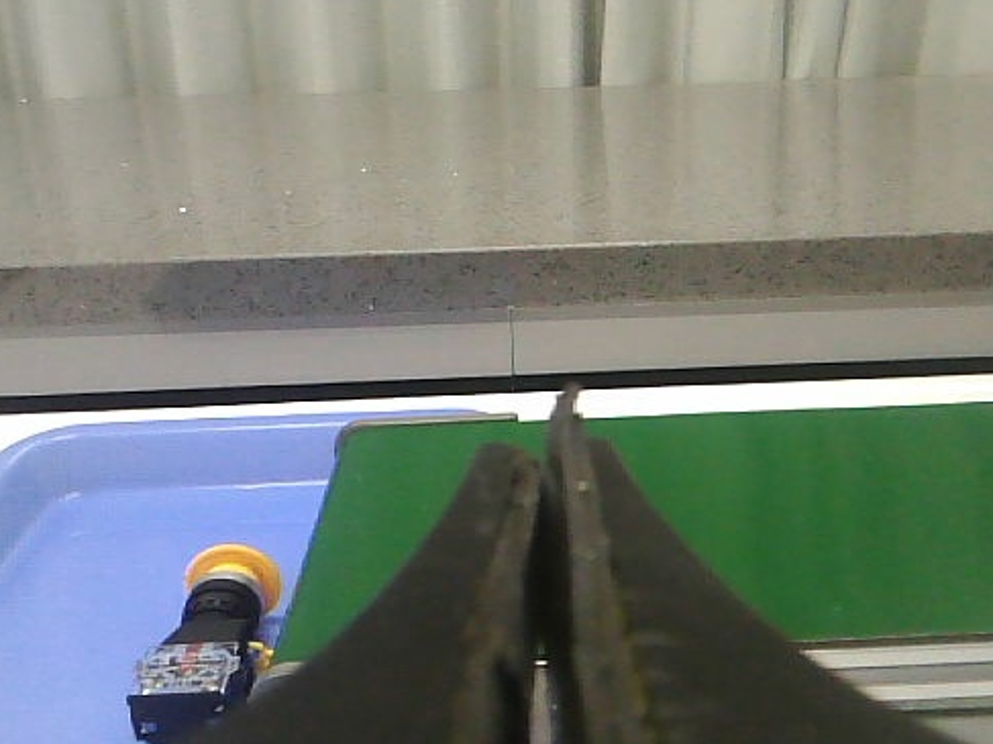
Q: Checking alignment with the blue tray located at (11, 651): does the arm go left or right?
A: Left
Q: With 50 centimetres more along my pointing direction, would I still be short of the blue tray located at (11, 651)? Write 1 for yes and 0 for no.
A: 0
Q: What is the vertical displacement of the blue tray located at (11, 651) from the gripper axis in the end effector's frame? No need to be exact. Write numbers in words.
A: Down: twenty-one centimetres
